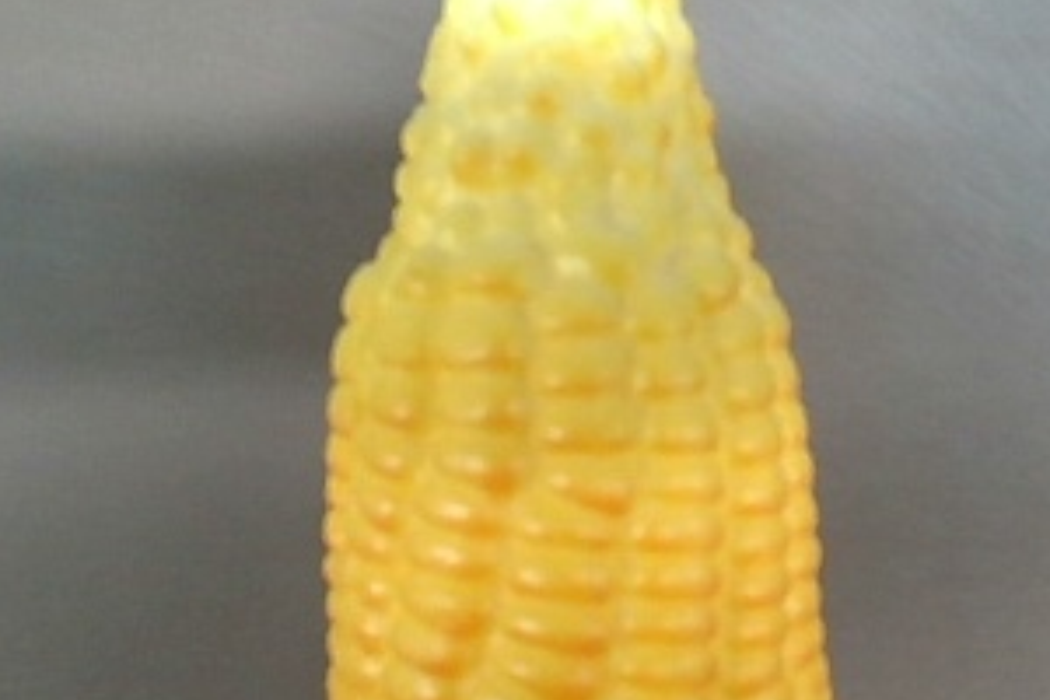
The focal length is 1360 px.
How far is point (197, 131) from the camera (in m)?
0.170
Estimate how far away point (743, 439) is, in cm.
11.2
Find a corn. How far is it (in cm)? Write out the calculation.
Position in the image: (579, 694)
Opposite edges: (330, 583), (816, 567)
Size in the image = √((816 − 330)² + (583 − 567)²) = 486 px
Physical size ≈ 4.1 cm
Distance = focal length × physical size / size in the image = 1360 × 4.1 / 486 = 11.5 cm
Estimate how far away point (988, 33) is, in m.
0.167
